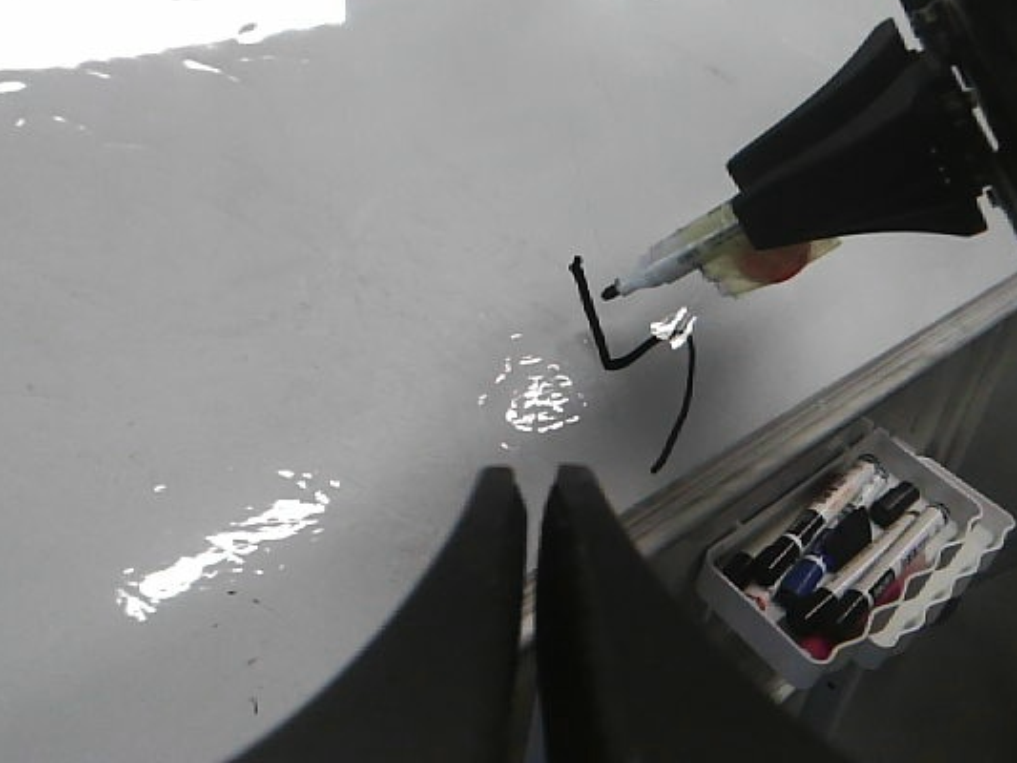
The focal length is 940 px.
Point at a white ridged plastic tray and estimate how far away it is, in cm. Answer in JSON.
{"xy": [981, 525], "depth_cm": 63.3}
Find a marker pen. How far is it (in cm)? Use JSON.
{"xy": [846, 485], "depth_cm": 59.5}
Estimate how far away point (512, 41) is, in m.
0.38
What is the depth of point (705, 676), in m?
0.07
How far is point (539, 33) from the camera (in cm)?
39.0
